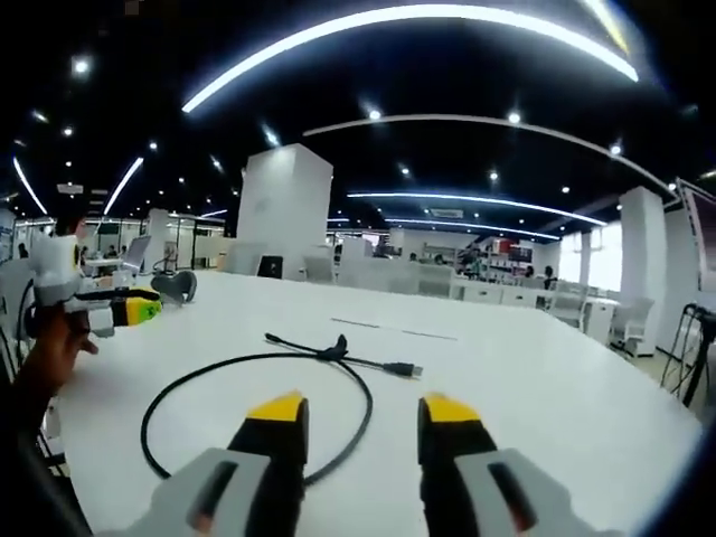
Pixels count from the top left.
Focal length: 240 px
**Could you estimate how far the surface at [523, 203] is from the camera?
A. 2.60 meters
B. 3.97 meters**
B. 3.97 meters

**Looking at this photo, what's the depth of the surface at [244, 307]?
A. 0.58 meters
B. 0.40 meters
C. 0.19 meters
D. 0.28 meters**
A. 0.58 meters

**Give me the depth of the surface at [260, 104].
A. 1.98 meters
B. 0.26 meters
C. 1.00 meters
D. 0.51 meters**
A. 1.98 meters

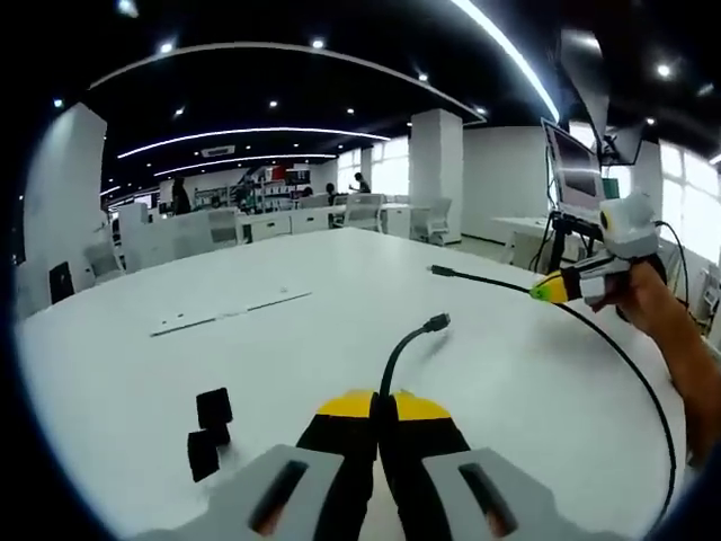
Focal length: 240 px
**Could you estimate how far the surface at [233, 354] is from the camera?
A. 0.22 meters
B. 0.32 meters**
A. 0.22 meters

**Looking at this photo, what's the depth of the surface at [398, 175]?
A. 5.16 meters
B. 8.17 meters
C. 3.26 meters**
A. 5.16 meters

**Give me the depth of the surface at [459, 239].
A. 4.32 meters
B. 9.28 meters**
A. 4.32 meters

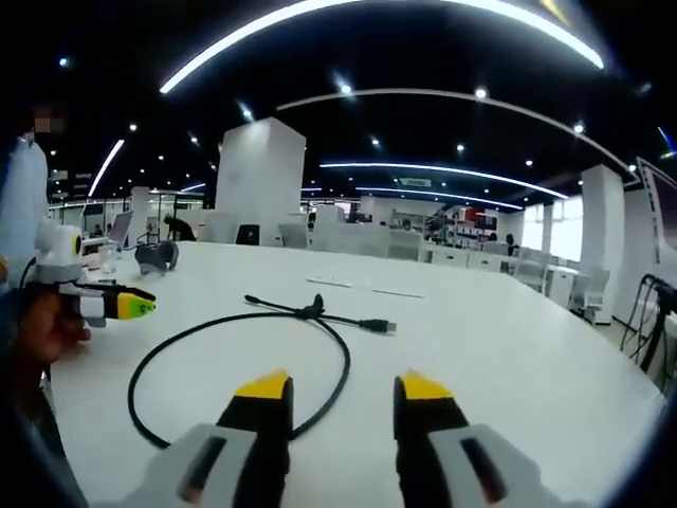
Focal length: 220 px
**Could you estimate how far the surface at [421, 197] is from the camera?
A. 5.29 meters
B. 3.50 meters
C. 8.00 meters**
A. 5.29 meters

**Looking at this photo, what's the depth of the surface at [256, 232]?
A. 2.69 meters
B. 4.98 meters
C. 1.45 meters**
A. 2.69 meters

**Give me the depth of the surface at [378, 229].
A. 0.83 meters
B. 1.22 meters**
B. 1.22 meters

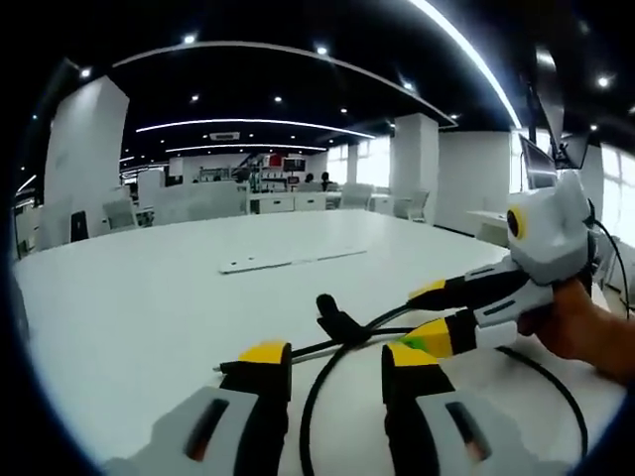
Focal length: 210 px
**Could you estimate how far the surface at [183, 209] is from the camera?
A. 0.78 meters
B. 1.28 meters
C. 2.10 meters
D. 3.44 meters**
A. 0.78 meters

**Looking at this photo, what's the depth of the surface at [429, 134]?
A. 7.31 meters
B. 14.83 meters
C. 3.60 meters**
C. 3.60 meters

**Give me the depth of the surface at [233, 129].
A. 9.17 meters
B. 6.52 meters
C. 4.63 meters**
C. 4.63 meters

